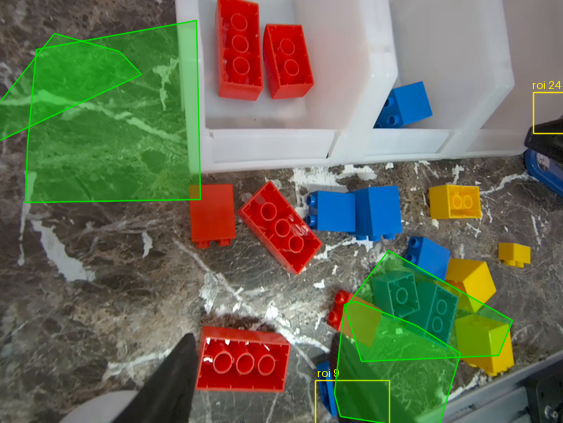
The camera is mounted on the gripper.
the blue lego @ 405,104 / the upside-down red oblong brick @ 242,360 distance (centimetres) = 24.0
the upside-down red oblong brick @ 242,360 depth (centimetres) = 16.6
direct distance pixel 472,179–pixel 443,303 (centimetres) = 15.4
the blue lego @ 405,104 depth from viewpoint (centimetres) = 22.3
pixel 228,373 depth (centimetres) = 16.1
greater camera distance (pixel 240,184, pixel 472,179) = pixel 472,179
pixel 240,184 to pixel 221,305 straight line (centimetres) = 9.1
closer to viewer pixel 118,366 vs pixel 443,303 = pixel 118,366
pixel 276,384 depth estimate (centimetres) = 17.1
